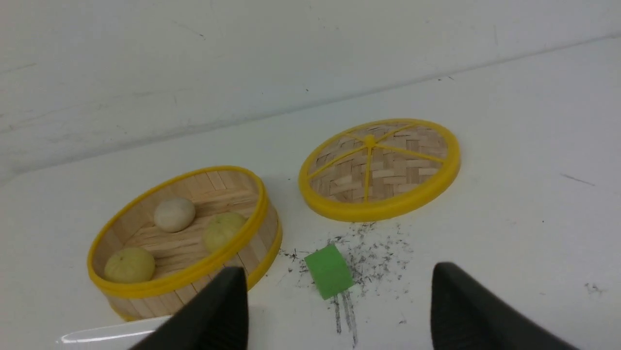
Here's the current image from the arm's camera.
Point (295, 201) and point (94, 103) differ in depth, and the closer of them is point (295, 201).
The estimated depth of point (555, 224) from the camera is 0.435m.
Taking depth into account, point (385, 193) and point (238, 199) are 0.205m apart.
